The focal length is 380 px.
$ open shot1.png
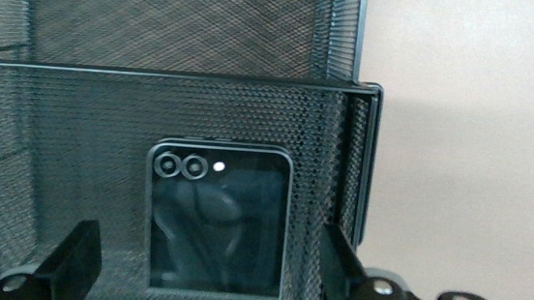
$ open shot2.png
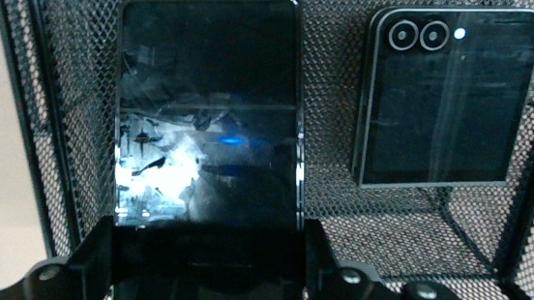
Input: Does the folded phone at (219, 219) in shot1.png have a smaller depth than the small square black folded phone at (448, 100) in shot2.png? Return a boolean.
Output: false
